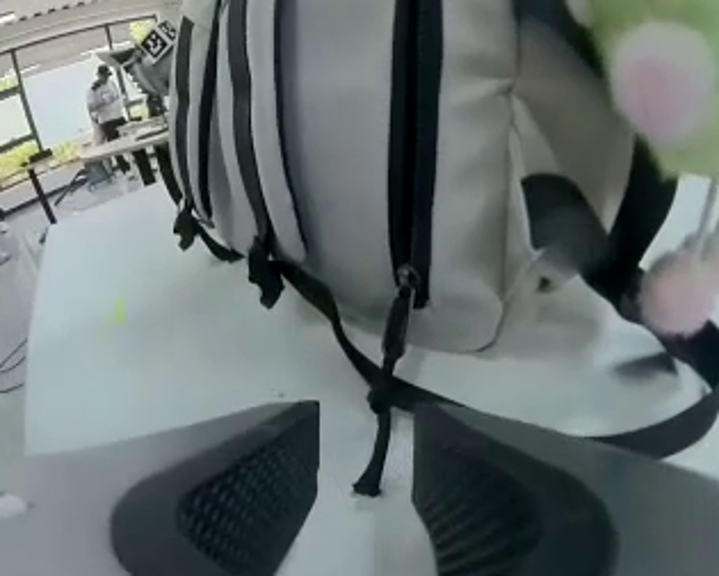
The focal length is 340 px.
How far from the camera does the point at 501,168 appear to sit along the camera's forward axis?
0.341 feet

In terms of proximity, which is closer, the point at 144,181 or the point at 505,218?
the point at 505,218

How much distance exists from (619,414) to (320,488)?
11.8 centimetres

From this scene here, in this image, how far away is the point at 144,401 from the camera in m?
0.167

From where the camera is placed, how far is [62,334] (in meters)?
0.222

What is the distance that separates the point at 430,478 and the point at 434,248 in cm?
7.7

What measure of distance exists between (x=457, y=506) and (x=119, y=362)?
0.676 feet

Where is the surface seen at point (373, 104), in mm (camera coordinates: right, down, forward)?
(5, -65, 110)

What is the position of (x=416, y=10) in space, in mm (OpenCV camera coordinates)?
(19, -90, 90)

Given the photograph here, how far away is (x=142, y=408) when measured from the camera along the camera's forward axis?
0.164m

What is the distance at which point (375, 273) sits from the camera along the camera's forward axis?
14.2 centimetres

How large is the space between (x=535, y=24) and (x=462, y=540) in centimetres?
15.2

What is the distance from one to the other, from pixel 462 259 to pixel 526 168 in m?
0.039

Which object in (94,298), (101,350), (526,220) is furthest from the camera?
(94,298)

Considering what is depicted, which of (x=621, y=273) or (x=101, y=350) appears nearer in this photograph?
(x=621, y=273)

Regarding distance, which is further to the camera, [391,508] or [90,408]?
[90,408]

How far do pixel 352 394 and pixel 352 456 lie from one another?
0.030 m

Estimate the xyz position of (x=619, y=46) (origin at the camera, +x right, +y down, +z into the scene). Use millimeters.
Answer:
(58, -52, 53)

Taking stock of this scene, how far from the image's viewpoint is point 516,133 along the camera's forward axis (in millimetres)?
99

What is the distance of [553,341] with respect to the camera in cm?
14.9

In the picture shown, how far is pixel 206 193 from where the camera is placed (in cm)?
21.5

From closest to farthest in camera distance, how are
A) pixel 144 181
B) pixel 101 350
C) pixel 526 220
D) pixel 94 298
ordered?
1. pixel 526 220
2. pixel 101 350
3. pixel 94 298
4. pixel 144 181

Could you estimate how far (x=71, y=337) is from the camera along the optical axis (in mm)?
219
